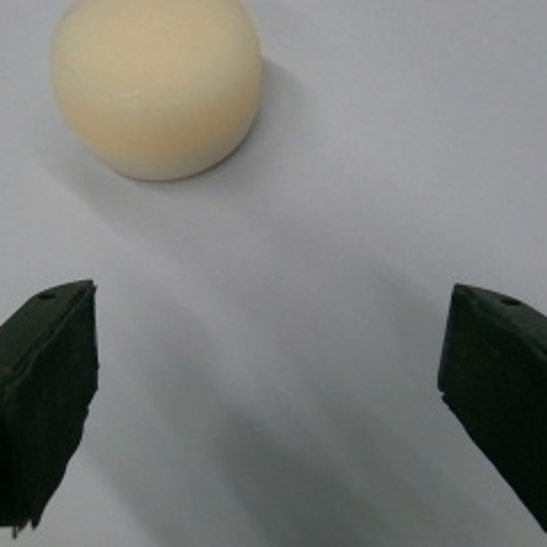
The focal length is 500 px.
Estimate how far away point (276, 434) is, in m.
0.13
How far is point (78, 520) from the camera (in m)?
0.12
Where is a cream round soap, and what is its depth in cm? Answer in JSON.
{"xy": [156, 58], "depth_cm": 13.7}
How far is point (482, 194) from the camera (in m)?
0.15
